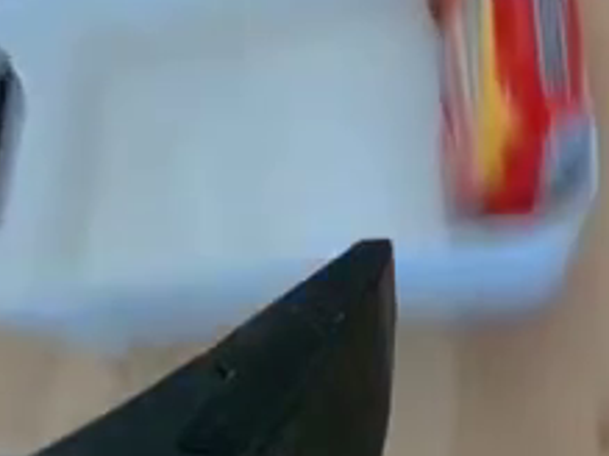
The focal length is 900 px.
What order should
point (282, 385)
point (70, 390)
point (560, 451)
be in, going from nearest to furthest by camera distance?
point (282, 385), point (560, 451), point (70, 390)

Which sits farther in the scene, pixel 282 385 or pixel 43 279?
pixel 43 279

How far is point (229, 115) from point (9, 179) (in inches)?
3.38

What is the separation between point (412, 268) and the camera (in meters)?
0.265

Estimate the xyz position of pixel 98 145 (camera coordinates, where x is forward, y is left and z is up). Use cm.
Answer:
(38.0, 7.9, 3.4)

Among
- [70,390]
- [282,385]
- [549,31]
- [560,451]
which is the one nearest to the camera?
[282,385]

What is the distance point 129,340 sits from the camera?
1.108ft

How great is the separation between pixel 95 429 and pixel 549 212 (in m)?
0.189

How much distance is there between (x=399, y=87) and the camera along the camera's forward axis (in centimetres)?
35.0

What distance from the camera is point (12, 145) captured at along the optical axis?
331 mm

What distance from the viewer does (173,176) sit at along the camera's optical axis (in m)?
0.365

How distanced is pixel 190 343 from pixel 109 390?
0.031 meters

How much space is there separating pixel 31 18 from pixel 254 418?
0.975 ft

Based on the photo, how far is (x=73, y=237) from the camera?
1.194ft

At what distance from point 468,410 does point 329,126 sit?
0.400ft

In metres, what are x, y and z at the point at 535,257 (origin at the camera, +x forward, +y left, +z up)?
(0.249, -0.065, -0.008)

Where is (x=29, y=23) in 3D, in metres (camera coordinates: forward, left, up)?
(0.336, 0.095, 0.073)

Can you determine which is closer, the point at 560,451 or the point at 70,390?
the point at 560,451

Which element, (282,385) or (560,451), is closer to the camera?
(282,385)

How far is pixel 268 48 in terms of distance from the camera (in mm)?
376

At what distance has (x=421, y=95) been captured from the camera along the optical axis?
346 millimetres

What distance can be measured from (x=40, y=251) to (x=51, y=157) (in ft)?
0.116

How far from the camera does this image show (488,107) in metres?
0.224
